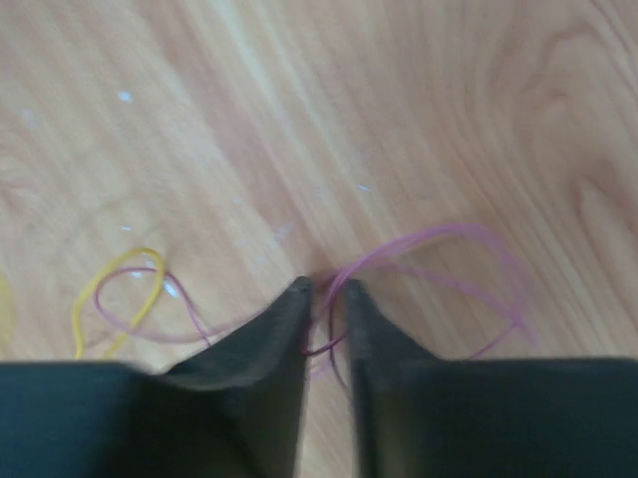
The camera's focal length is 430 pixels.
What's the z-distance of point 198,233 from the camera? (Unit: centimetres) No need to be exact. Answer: 16
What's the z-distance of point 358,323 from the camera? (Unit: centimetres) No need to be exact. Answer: 10
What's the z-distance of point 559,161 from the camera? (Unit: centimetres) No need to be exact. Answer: 13
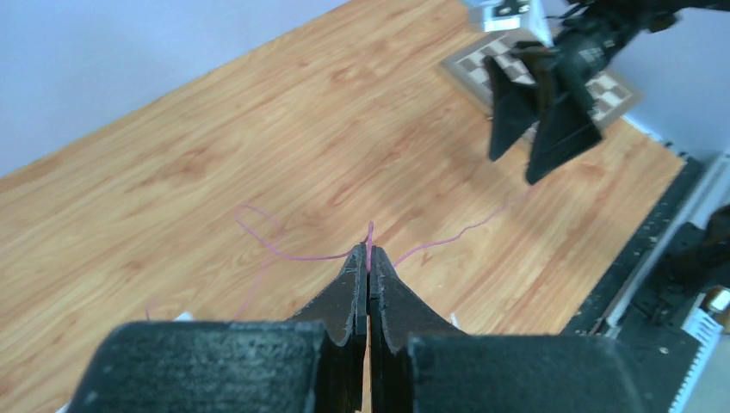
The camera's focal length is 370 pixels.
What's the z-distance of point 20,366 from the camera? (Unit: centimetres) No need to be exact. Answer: 43
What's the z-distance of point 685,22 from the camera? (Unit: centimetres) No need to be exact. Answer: 63
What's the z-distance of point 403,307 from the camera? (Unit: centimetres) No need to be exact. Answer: 9
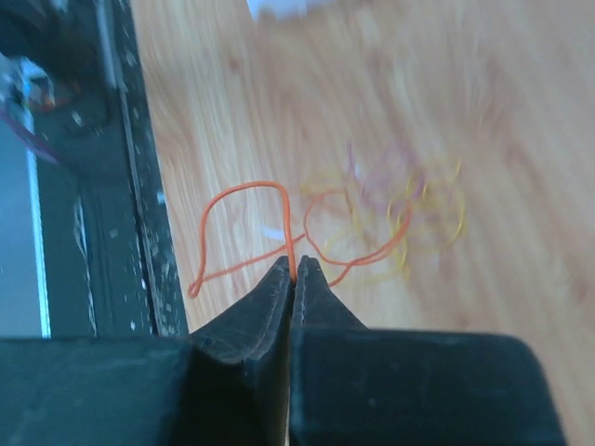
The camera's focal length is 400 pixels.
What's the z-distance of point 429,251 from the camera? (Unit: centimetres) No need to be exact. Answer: 37
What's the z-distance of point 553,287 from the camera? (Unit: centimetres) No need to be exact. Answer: 34
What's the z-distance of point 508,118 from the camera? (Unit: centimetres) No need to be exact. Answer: 39
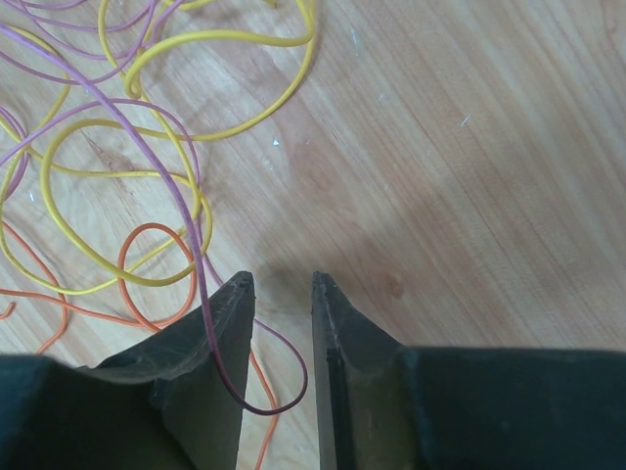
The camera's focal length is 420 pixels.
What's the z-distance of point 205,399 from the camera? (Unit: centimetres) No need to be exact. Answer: 8
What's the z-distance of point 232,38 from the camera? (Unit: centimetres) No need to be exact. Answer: 13
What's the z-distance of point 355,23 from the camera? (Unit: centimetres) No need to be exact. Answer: 13
